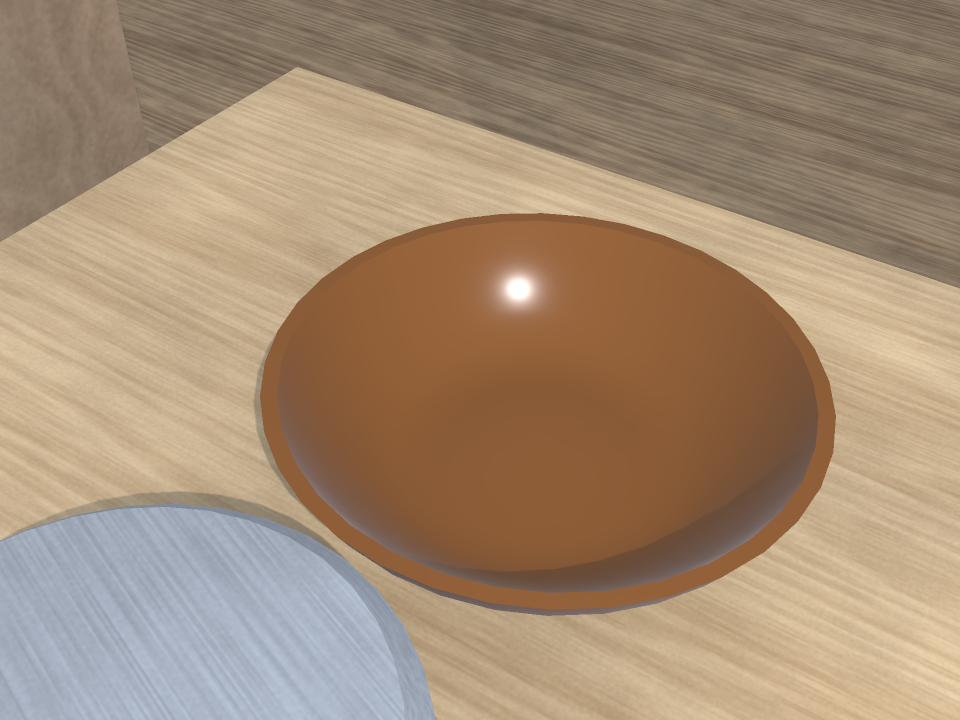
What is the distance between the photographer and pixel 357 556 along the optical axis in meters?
0.196

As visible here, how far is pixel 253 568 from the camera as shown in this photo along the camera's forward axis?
15.0cm

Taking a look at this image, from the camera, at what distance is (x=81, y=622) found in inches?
5.64

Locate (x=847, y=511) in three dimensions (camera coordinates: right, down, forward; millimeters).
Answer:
(72, 29, 206)

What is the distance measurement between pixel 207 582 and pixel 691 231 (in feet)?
0.560

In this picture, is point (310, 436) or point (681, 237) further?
point (681, 237)

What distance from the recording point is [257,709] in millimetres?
134

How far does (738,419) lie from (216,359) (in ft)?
0.372

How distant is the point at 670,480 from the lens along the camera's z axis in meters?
0.206

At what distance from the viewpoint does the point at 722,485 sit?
198 mm

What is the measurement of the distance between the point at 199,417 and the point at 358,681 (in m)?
0.099

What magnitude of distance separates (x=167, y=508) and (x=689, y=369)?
0.111 metres

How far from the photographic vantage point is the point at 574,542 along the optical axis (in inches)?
7.63

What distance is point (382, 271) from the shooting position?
0.221m

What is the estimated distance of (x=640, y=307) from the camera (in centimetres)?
22.8

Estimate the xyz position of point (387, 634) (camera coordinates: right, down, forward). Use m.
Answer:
(-0.013, 0.037, 0.143)

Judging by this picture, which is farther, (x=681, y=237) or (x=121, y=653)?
(x=681, y=237)

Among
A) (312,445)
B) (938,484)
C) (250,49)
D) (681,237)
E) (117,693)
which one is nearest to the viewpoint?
(117,693)

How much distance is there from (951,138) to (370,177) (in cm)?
156.1

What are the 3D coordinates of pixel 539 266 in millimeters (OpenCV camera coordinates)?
(13, -21, 233)

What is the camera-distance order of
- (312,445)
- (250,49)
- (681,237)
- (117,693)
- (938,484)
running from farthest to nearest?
(250,49), (681,237), (938,484), (312,445), (117,693)

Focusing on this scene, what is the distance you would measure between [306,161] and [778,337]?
5.92 inches

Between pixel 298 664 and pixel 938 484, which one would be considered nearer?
pixel 298 664
